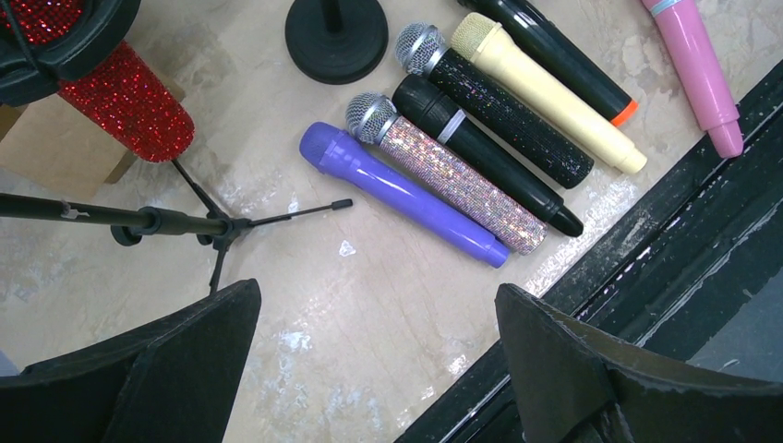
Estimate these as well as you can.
Does reaching the tripod stand at pixel [216, 228] mean moving the hand left or right?
Answer:
Confirmed: left.
What left-right shift would put the TCP in line with the purple microphone at pixel [330, 148]?
Answer:
My estimate is 5.6 centimetres to the left.
How much approach distance remains between the fingertips and the round-based stand at pixel [335, 28]?
Answer:
That'd be 33.8 centimetres.
